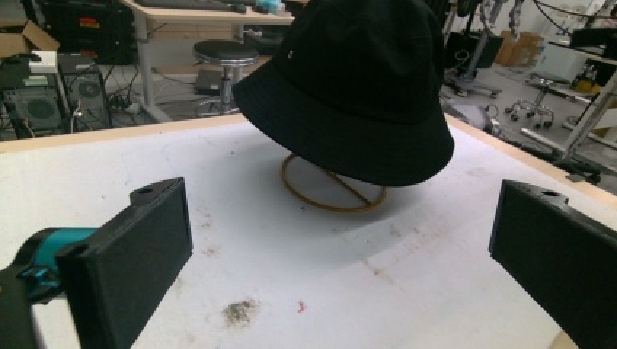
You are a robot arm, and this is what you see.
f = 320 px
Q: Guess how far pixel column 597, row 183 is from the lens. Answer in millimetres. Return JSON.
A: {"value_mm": 2025}
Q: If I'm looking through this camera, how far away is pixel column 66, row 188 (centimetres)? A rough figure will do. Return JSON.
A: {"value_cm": 36}
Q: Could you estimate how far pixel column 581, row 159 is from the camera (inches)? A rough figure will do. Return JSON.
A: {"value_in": 87}
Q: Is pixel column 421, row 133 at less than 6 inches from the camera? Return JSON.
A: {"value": false}
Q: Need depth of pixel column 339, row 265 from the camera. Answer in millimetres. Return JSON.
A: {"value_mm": 333}
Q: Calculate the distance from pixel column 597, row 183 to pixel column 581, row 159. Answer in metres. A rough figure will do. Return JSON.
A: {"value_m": 0.25}
